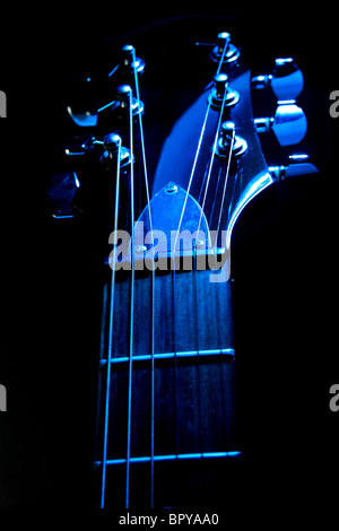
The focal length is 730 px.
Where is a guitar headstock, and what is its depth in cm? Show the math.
Pixel: (179, 149)
Opposite edges: (54, 212), (301, 90)
Size in the image = √((301 − 54)² + (212 − 90)²) = 275 px
True size ≈ 11.6 cm
Depth = focal length × true size / size in the image = 730 × 11.6 / 275 = 30.8 cm
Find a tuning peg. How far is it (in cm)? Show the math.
Pixel: (281, 79)
Opposite edges: (252, 81), (303, 78)
Size in the image = √((303 − 252)² + (81 − 78)²) = 51 px
True size ≈ 2.2 cm
Depth = focal length × true size / size in the image = 730 × 2.2 / 51 = 31.5 cm
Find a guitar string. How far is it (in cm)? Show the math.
Pixel: (153, 283)
Opposite edges: (132, 52), (153, 506)
Size in the image = √((153 − 132)² + (506 − 52)²) = 454 px
True size ≈ 16.5 cm
Depth = focal length × true size / size in the image = 730 × 16.5 / 454 = 26.5 cm
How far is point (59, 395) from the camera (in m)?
0.309
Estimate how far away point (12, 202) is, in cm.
36.0
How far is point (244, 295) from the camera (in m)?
0.313
